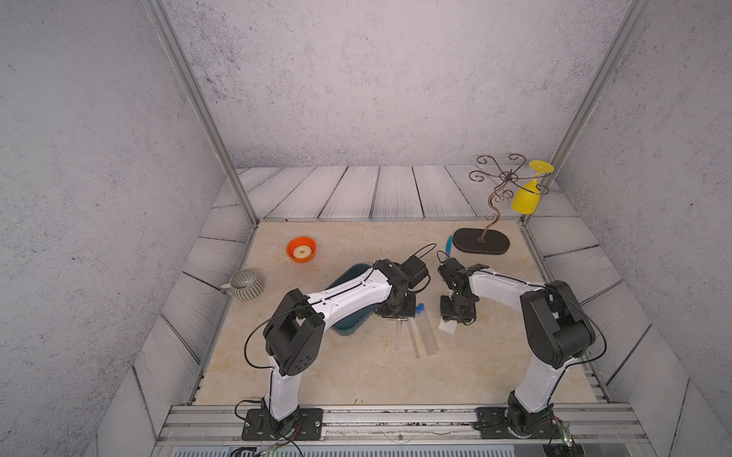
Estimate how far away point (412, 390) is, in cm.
80.4
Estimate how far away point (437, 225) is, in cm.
122.6
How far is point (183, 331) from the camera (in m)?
0.82
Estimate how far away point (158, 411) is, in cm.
72.8
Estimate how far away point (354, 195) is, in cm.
118.4
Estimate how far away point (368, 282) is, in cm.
58.5
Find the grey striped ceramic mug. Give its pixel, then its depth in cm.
(244, 284), 102.1 cm
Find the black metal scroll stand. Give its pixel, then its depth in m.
(474, 241), 1.139 m
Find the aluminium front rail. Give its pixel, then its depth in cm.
(399, 426), 75.3 cm
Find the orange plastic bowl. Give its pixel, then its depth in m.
(300, 250), 1.086 m
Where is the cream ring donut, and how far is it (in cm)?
(303, 251), 108.3 cm
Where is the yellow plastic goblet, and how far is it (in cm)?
(520, 200), 96.0 cm
